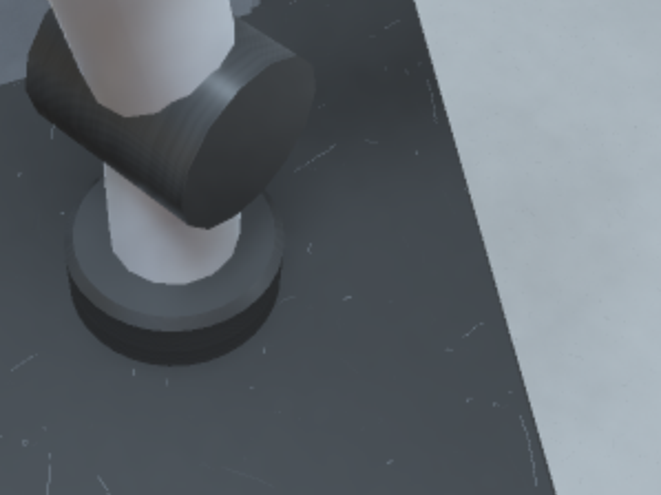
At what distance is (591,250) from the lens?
5.479ft

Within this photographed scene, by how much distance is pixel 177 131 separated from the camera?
1.128ft

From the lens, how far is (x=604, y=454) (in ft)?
4.867

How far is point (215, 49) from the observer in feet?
1.104

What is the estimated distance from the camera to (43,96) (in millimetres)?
372

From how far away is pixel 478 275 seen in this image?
495 millimetres

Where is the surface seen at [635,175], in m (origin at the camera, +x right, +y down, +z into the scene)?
(0.475, -0.114, 1.763)

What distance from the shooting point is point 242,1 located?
1.862 ft

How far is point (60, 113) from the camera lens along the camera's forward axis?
1.215 feet

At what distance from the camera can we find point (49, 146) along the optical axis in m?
0.513
